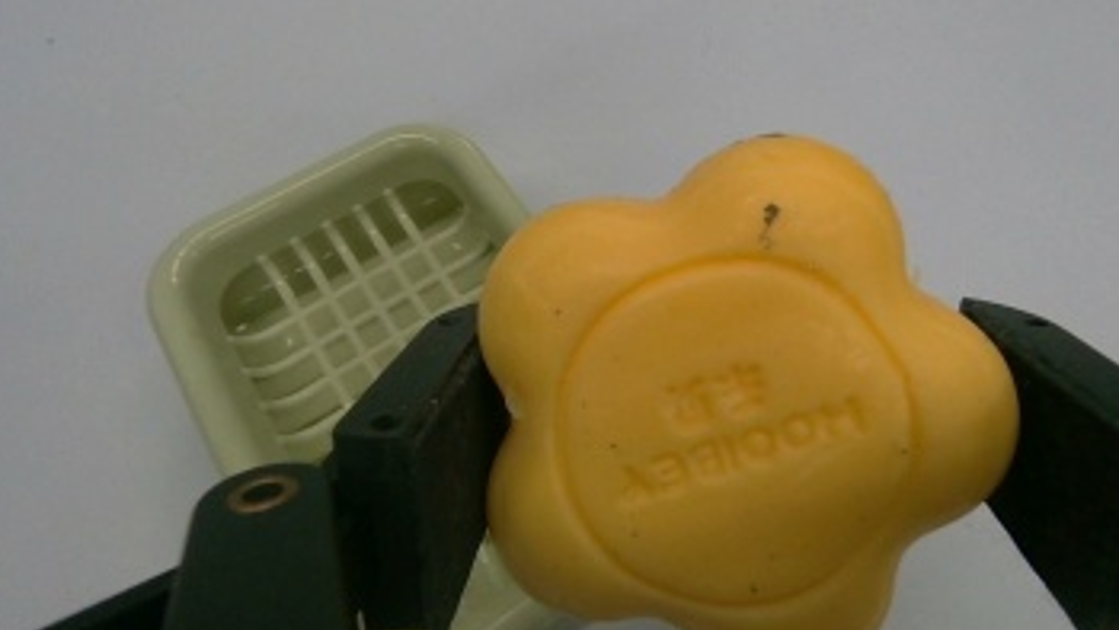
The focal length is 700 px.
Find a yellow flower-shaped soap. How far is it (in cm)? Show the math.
Position in the image: (765, 404)
Edges: (509, 567), (909, 285)
Size in pixels = √((909 − 509)² + (567 − 285)²) = 489 px
Actual size ≈ 5.2 cm
Distance = focal length × actual size ÷ size in pixels = 700 × 5.2 ÷ 489 = 7.4 cm
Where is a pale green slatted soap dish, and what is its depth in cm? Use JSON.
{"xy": [302, 283], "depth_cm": 17.8}
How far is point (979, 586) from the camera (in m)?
0.172
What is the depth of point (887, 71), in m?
0.237
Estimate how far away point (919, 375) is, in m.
0.070
